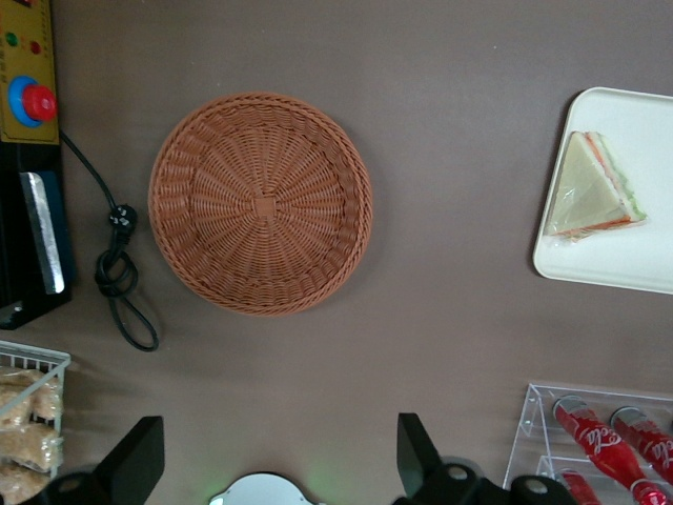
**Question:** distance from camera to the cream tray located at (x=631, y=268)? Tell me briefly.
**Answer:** 23.4 in.

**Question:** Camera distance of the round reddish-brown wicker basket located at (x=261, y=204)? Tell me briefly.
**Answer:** The camera is 22.6 in from the round reddish-brown wicker basket located at (x=261, y=204).

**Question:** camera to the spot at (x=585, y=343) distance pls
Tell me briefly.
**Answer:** Around 24.4 in.

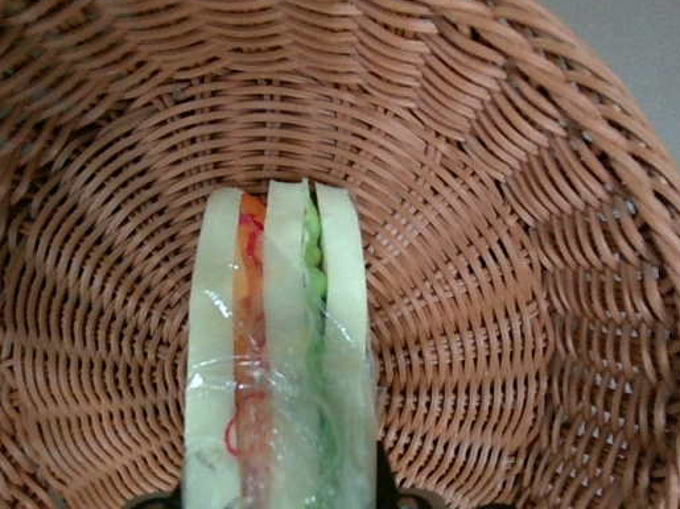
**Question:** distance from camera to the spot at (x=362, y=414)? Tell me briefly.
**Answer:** 5.4 in.

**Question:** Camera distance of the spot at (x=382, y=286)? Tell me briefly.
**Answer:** The camera is 7.4 in from the spot at (x=382, y=286).

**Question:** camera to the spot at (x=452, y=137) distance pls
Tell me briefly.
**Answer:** Around 6.8 in.

